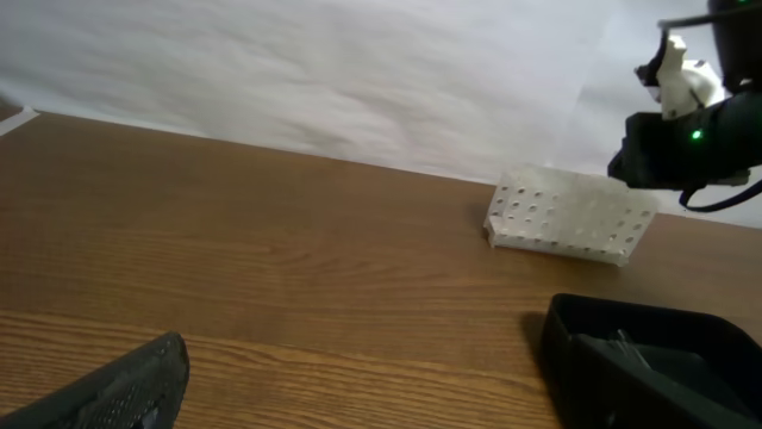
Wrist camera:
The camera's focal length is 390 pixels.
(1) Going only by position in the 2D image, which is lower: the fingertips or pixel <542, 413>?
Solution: pixel <542, 413>
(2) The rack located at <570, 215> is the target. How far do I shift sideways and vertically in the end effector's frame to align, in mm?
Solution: 218 mm right, 135 mm down
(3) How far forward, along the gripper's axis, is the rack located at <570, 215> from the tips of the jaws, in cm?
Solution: ~36 cm
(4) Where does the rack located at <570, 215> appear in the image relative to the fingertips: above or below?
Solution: above
